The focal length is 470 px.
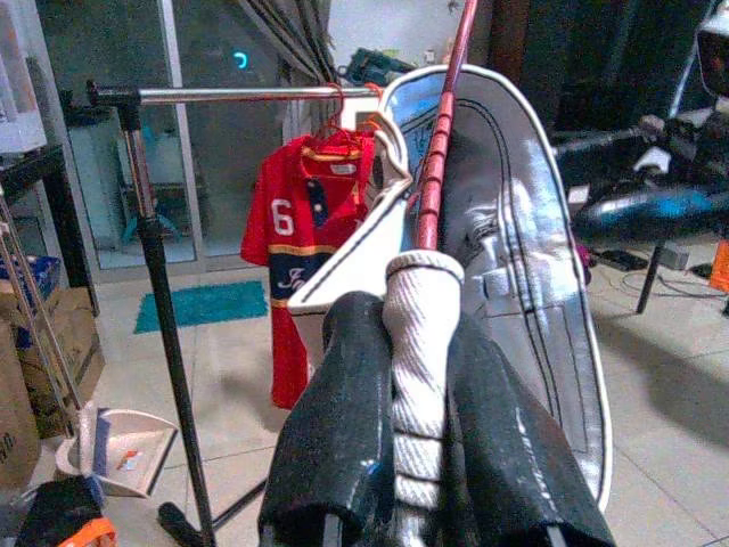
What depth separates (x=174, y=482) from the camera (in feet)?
3.605

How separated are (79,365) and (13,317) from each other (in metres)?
0.290

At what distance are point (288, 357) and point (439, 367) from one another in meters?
1.092

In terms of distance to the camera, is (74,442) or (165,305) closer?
(165,305)

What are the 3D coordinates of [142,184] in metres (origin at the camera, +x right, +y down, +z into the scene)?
(-0.323, -0.125, 0.660)

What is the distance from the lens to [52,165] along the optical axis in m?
1.358

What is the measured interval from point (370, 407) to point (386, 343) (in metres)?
0.015

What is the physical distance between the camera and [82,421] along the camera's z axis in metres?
1.070

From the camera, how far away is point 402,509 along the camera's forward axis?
64 millimetres

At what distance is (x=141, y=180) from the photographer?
65.8cm

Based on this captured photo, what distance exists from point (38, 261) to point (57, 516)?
2.038ft

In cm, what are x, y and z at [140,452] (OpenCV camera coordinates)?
(-57.5, 45.7, 116.1)

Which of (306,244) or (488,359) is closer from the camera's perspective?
(488,359)

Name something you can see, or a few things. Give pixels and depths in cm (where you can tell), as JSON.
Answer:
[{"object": "rail stand", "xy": [166, 319], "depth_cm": 73.9}, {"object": "teal mat", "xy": [205, 305]}]

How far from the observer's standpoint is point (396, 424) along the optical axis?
6.9 cm

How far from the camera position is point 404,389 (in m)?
0.071

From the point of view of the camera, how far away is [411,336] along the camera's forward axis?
0.248ft

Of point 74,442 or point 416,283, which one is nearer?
point 416,283
